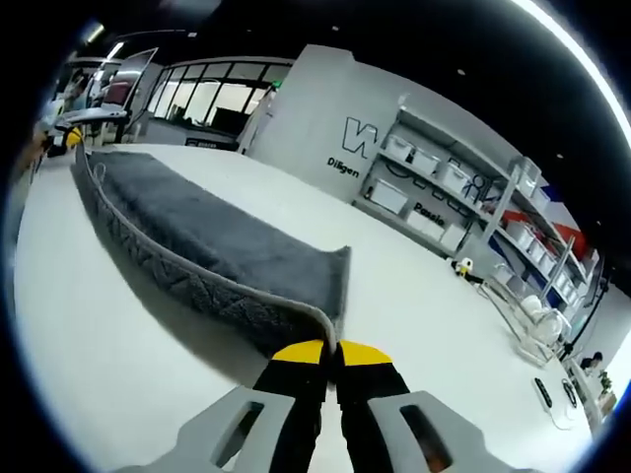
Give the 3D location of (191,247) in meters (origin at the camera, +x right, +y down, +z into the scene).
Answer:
(-0.158, 0.002, 0.208)

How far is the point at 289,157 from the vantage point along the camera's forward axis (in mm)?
2671

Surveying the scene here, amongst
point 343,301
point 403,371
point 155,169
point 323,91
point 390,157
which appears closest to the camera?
point 403,371

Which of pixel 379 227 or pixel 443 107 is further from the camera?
pixel 443 107

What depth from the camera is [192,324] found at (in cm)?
14.5

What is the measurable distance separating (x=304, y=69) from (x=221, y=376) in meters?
3.356

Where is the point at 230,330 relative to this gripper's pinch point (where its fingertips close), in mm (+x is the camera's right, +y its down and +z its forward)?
(-96, 19, 31)

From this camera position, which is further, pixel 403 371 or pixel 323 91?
pixel 323 91

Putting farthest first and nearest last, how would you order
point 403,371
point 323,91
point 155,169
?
point 323,91, point 155,169, point 403,371

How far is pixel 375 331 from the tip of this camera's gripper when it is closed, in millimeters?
147

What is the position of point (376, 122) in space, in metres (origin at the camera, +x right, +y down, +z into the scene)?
(0.644, -1.616, 2.340)

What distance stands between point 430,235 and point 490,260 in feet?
2.503

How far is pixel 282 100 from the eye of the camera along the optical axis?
2378mm

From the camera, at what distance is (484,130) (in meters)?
1.949

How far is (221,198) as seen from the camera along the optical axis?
0.398 m

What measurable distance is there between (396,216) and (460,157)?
4.183ft

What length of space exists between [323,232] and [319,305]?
0.920 feet

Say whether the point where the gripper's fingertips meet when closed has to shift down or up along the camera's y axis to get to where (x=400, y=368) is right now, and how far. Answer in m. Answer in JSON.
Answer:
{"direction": "down", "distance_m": 0.089}

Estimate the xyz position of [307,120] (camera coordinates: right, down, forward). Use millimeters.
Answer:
(-269, -1704, 2466)

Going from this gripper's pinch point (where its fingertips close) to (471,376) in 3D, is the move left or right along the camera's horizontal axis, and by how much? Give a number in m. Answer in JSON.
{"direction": "right", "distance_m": 0.222}

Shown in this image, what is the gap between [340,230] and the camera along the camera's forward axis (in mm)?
583

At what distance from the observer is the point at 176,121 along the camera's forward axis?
69.83 inches

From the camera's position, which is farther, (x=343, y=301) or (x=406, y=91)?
(x=406, y=91)

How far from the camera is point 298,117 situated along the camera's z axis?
8.056 feet

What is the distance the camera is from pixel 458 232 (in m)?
2.057

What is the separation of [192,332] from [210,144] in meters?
2.757

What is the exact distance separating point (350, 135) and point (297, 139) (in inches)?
28.42
